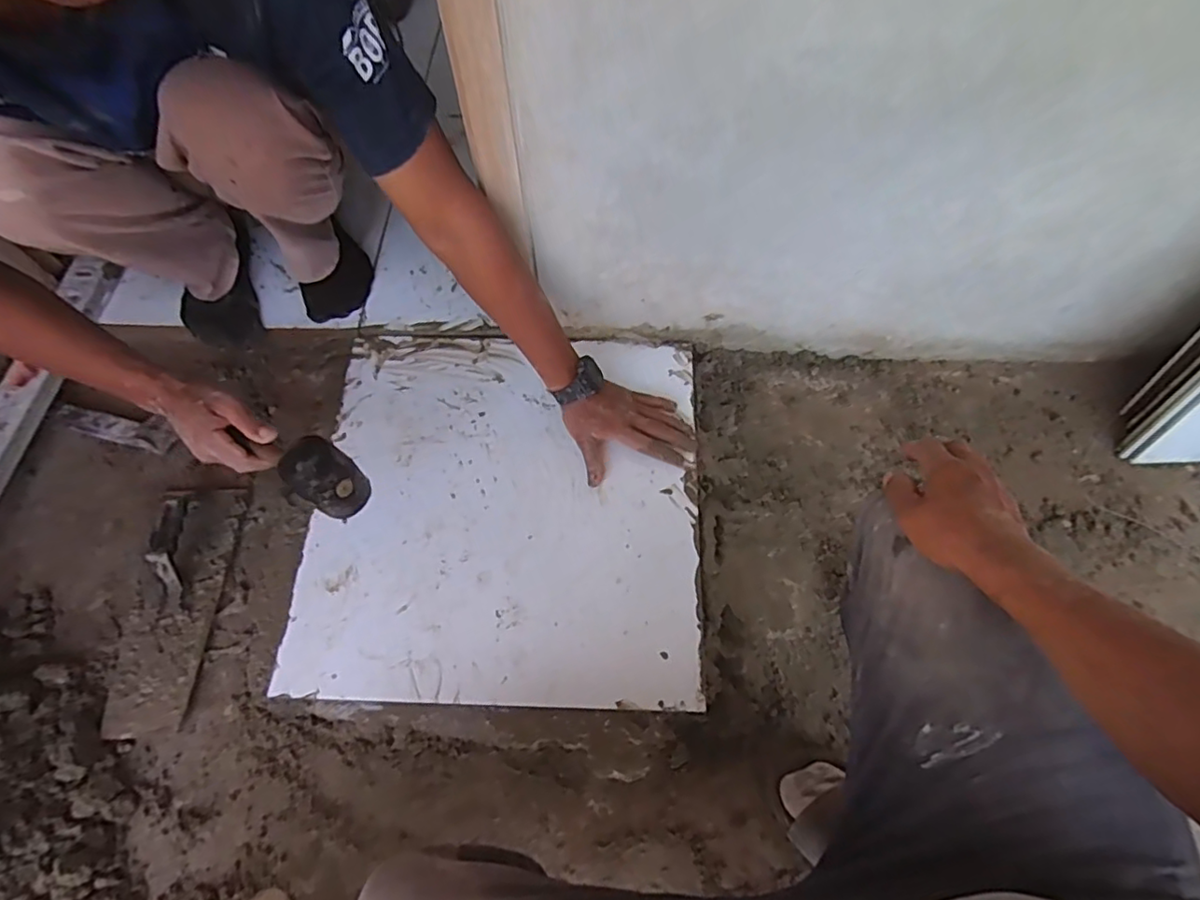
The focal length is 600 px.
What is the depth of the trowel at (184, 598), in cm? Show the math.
Opposite edges: (210, 489), (134, 740)
Actual span ≈ 31.3 cm
Span in the image = √((210 − 134)² + (740 − 489)²) = 262 px
Distance from the camera = focal length × actual span / span in the image = 600 × 31.3 / 262 = 71.7 cm
